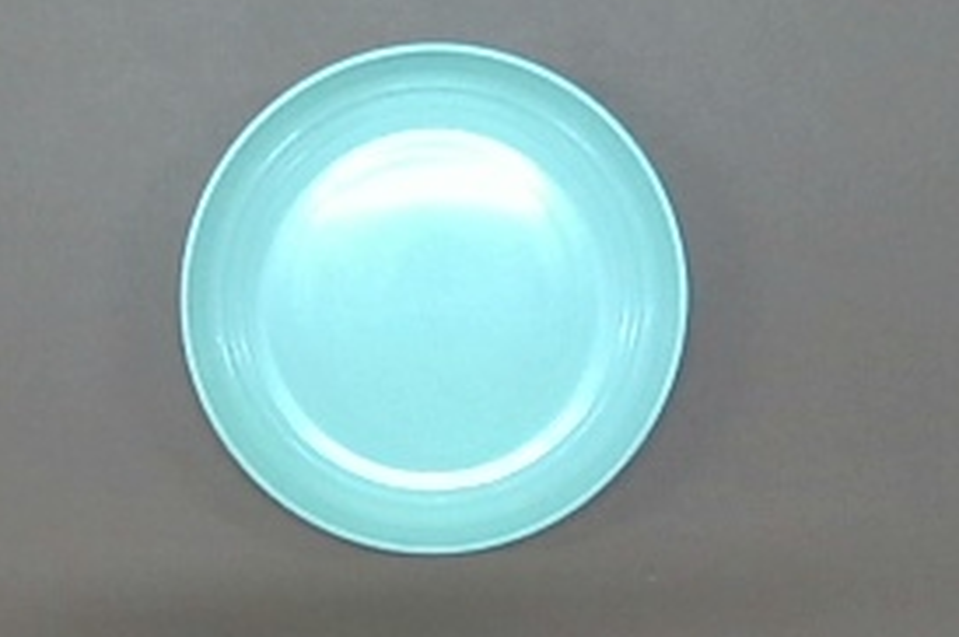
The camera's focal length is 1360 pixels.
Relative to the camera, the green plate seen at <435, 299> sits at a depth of 55.0 centimetres.
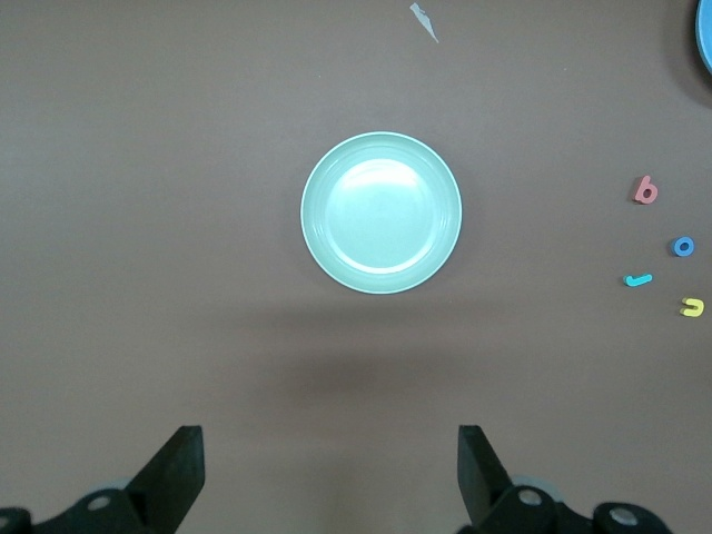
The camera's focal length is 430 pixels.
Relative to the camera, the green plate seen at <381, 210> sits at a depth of 55.0 centimetres.
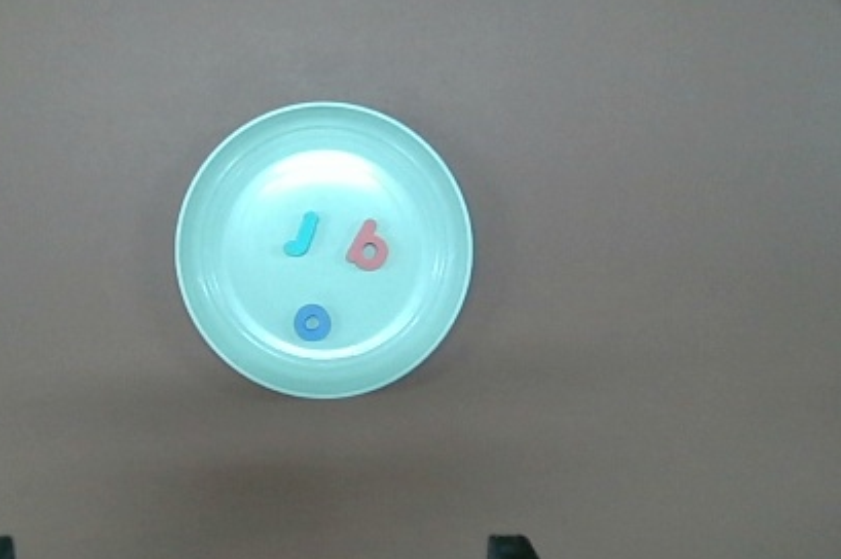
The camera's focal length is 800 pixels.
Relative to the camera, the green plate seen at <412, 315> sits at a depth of 54.9 centimetres.
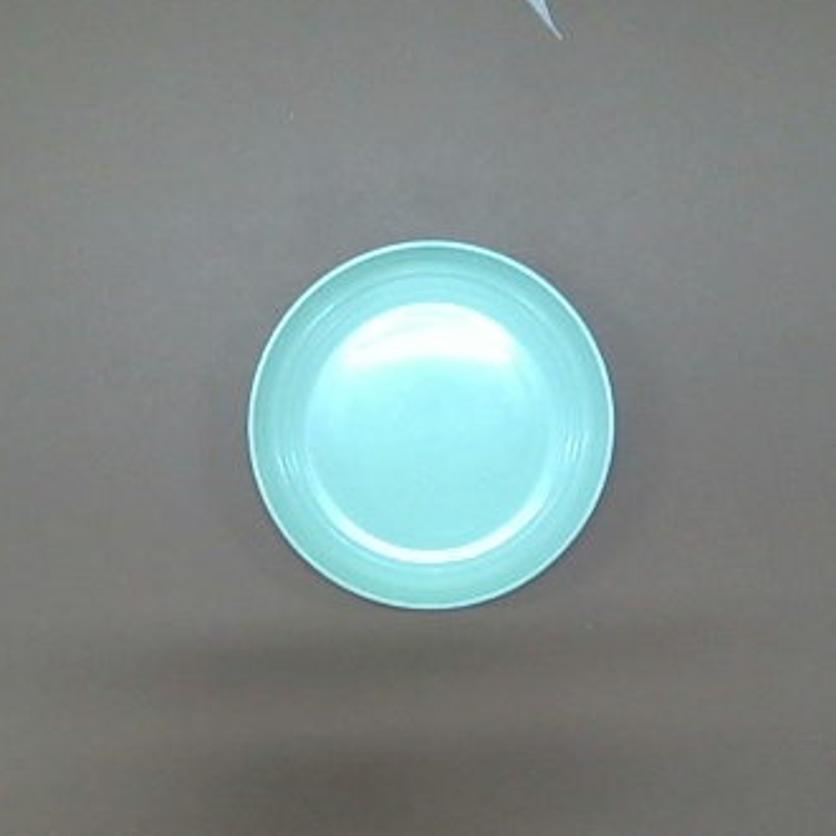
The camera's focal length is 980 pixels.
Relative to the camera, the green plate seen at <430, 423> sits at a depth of 55.0 centimetres.
